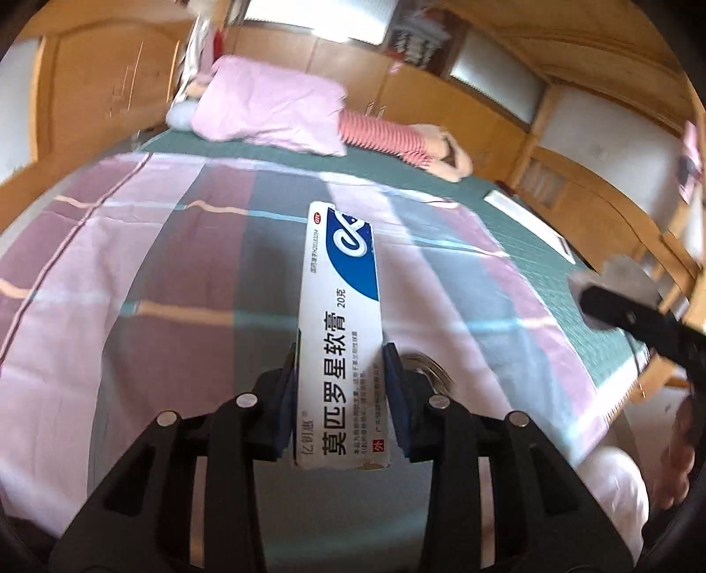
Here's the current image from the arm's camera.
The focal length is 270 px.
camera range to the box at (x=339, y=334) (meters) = 0.110
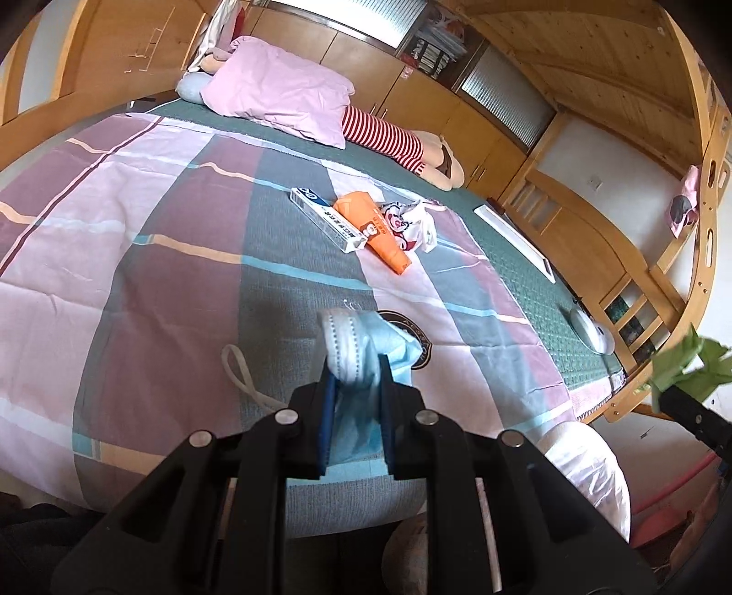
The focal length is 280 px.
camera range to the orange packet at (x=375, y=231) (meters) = 0.393
